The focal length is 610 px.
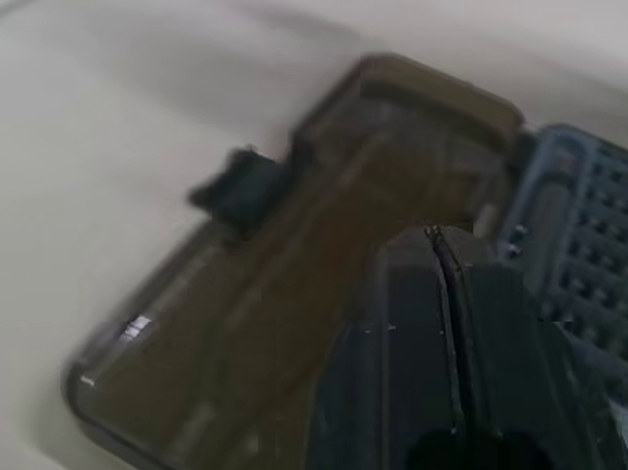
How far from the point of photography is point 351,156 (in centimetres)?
25.5

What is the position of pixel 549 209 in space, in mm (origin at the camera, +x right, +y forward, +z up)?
(89, 223, 10)

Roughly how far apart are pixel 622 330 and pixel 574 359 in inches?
5.61

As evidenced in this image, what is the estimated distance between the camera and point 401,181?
9.77 inches

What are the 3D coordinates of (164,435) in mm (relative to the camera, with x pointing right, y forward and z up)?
(-40, 171, -54)

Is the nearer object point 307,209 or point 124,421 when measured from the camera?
point 124,421

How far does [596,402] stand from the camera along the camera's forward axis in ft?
0.198

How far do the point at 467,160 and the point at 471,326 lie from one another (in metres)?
0.205

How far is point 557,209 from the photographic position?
22.2 cm

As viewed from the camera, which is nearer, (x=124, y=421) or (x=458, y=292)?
(x=458, y=292)

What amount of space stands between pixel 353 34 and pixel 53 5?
0.498ft

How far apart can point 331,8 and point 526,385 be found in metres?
0.312

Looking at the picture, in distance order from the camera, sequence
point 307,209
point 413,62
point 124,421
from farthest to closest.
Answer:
1. point 413,62
2. point 307,209
3. point 124,421

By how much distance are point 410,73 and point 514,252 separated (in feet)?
0.414

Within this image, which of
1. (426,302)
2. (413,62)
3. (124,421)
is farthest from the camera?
(413,62)

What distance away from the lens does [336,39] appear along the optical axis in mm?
315

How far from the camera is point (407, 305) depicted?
0.229 feet

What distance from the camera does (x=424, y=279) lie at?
0.074 metres

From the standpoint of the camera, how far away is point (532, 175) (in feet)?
0.784

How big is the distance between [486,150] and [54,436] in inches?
7.69

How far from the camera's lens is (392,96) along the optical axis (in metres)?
0.284

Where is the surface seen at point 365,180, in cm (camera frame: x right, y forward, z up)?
(2.1, 24.7, 2.2)
